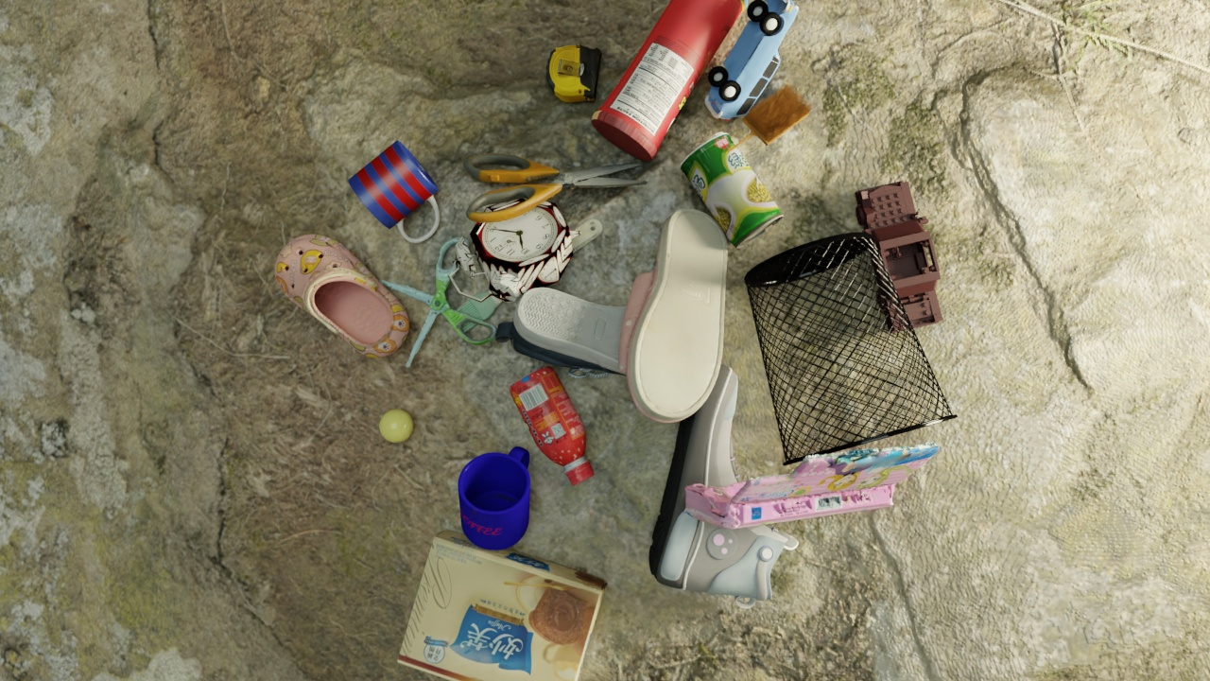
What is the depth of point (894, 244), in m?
0.953
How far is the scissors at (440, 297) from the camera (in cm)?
105.0
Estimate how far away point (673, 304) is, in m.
0.943
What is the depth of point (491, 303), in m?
1.044
